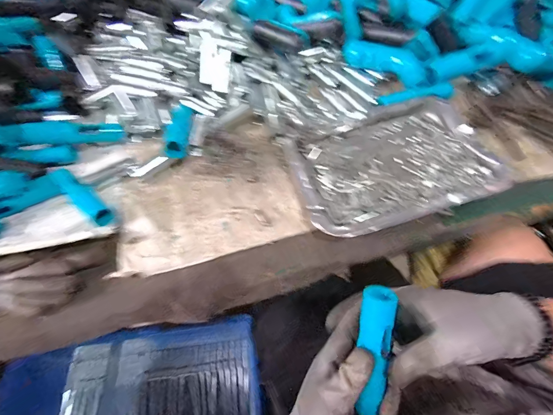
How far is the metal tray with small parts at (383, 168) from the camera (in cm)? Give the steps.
Edges: (303, 205), (488, 151)
Physical size ≈ 26.6 cm
Apparent size = sqrt((488 - 303)^2 + (205 - 151)^2) = 193 px
Focal length ≈ 290 px
Depth = focal length * physical size / apparent size = 290 * 26.6 / 193 = 40.0 cm
